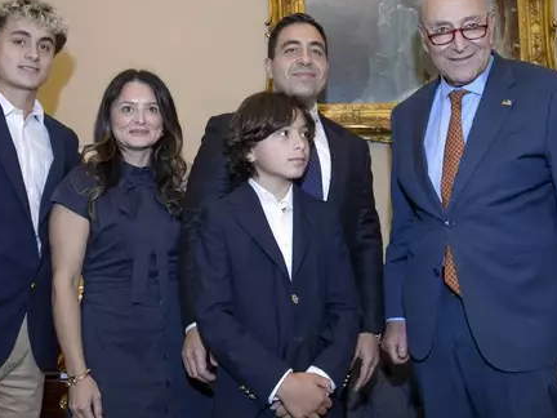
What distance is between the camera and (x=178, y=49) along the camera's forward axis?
10.3 feet

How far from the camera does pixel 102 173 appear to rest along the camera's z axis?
1947 millimetres

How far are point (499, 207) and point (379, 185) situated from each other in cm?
147

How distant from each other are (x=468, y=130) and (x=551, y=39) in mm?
1542

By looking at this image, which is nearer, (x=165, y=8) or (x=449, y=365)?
(x=449, y=365)

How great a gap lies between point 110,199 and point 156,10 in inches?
59.5

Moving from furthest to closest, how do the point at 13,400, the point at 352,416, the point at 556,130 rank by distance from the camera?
the point at 352,416, the point at 13,400, the point at 556,130

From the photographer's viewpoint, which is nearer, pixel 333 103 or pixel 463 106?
pixel 463 106

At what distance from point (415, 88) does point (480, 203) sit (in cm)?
144

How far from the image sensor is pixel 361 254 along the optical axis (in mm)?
2071

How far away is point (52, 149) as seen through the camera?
6.94 ft

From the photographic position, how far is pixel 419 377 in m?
1.88

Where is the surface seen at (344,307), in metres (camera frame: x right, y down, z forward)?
(0.18, 0.27, 1.83)

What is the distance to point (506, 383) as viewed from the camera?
169 cm

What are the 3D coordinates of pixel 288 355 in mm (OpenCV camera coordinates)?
(24, 375, 1731)

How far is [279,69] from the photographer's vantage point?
7.20 ft

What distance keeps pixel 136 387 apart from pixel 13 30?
114 cm

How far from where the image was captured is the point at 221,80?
3152 mm

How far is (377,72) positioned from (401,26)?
24cm

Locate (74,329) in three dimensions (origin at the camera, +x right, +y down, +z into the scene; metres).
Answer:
(-0.56, 0.33, 1.84)

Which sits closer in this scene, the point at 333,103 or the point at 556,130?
the point at 556,130

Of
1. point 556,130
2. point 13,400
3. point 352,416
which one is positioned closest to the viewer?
point 556,130

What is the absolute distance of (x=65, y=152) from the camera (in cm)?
213
